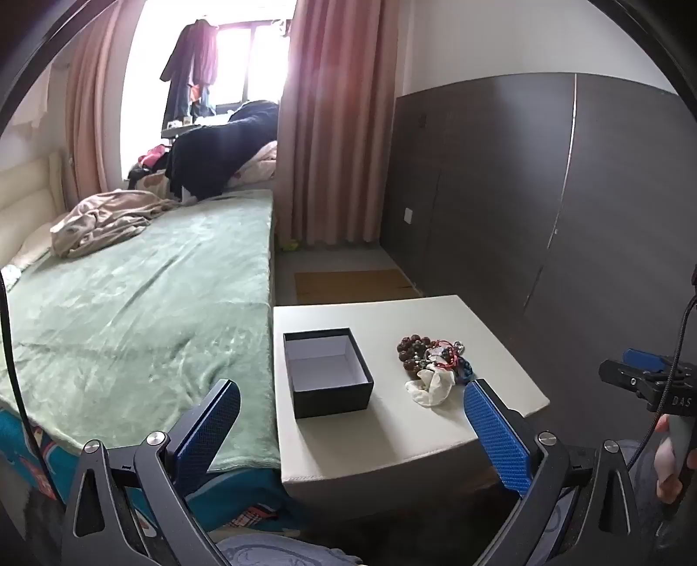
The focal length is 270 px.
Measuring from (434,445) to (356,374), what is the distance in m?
0.153

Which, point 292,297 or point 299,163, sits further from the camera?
point 299,163

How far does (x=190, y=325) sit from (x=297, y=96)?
5.118 feet

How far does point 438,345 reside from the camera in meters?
0.444

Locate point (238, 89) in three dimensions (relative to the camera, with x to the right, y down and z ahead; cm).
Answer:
(-112.5, -214.0, 187.1)

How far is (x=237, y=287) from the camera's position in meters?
0.608

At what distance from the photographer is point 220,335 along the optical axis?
456 millimetres

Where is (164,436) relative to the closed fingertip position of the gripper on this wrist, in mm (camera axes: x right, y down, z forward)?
(-59, 8, -68)

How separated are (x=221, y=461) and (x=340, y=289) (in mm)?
1277

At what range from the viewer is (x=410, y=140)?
1.438m

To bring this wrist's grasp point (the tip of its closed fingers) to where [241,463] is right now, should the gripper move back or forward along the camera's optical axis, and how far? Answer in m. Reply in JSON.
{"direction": "forward", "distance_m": 0.129}

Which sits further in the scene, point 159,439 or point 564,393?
point 564,393

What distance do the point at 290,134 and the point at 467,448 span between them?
5.728ft

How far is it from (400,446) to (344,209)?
1.747 metres

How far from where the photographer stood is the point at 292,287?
147.8 cm

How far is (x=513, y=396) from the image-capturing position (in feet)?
1.231

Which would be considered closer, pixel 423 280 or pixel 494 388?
pixel 494 388

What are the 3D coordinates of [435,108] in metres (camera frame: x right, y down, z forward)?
(0.461, -1.056, 1.122)

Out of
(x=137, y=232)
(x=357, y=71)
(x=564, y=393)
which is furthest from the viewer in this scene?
(x=357, y=71)

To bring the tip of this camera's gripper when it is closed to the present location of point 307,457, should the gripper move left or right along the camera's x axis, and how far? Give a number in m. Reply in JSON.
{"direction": "left", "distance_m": 0.053}

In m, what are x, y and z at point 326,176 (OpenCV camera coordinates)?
(-0.161, -0.850, 1.665)

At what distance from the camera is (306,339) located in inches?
16.02

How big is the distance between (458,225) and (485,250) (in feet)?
0.740

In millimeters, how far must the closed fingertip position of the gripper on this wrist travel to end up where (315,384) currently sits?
275

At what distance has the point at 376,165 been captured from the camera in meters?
1.682

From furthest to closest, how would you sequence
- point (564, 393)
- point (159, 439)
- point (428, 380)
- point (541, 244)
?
1. point (541, 244)
2. point (564, 393)
3. point (428, 380)
4. point (159, 439)

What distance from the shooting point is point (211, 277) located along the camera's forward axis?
63.7 centimetres
